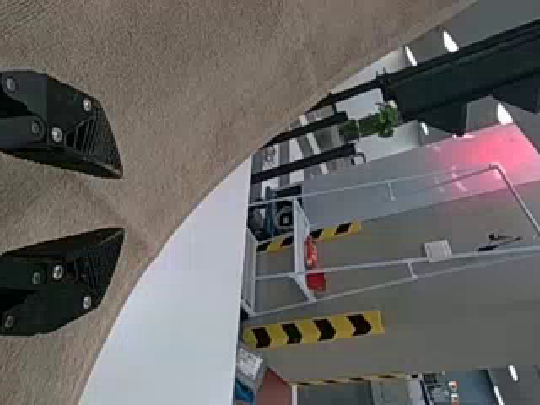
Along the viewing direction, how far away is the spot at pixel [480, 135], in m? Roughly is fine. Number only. 2.5
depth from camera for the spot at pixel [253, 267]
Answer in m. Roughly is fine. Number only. 2.4
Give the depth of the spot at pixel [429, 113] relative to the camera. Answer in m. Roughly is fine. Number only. 1.9
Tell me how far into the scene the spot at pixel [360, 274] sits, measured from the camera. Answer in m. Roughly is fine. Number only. 2.1
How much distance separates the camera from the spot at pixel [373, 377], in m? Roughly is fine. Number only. 2.4
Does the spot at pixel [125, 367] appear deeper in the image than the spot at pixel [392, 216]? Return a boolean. false
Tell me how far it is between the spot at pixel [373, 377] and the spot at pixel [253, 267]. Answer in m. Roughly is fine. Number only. 1.1
